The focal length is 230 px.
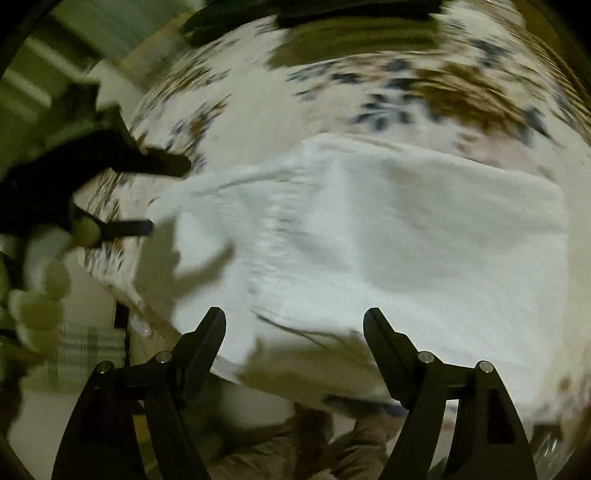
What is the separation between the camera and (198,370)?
0.234ft

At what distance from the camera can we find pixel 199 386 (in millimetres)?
69

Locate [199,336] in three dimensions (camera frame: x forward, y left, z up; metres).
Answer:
(0.083, 0.039, -0.036)

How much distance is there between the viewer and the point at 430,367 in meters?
0.06

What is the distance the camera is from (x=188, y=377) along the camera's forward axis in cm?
6.3

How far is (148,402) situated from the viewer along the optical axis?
4.7 centimetres

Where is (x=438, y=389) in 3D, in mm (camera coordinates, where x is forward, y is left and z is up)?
(51, -46, -45)

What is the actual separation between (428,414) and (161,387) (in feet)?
0.27

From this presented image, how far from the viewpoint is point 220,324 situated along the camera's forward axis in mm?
100

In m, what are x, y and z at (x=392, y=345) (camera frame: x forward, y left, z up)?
(0.077, -0.038, -0.037)

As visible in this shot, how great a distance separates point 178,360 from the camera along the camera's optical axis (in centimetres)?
6.8

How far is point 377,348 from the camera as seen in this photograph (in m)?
0.09

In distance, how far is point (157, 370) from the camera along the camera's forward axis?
61mm
